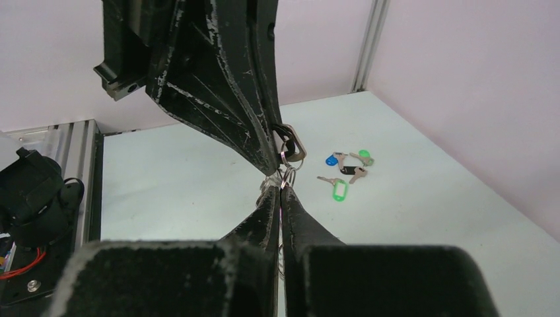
depth reading for the surface at <279, 144>:
0.162 m
farther one between the surface at <378, 94> and the surface at <507, 166>:
the surface at <378, 94>
measured depth of the surface at <164, 239>:
0.452 m
depth order the surface at <377, 74> vs the surface at <335, 288> - farther:
the surface at <377, 74>
